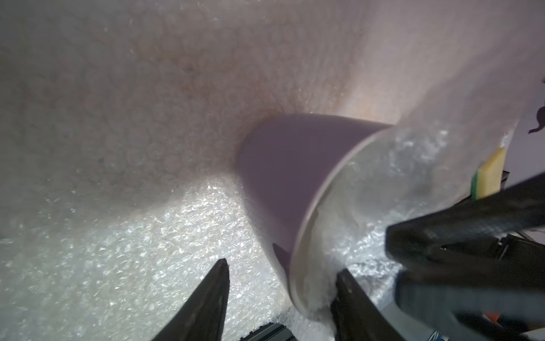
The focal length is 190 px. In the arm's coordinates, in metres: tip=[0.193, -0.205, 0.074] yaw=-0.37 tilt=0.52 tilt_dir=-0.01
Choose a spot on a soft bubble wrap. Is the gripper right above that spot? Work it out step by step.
Soft bubble wrap: pixel (118, 236)
Where the gripper would land: (273, 273)
Gap right in the image ≈ -0.073 m
Gap up in the image ≈ 0.005 m
Image right, in the arm's axes = (cos(yaw), sin(yaw)) = (cos(-0.37), sin(-0.37)) = (0.932, -0.362)
Image up, in the arm's axes = (-sin(yaw), cos(yaw)) = (0.362, 0.932)
Move = gap right × image right + gap up × image up = -0.073 × (0.932, -0.362) + 0.005 × (0.362, 0.932) = (-0.066, 0.031) m
Goal = tip + move = (0.193, -0.205) + (-0.066, 0.031) = (0.127, -0.174) m
Distance to move = √((-0.066)² + 0.031²) = 0.073 m
Lined up (within 0.02 m)? 0.073 ≥ 0.02, so no
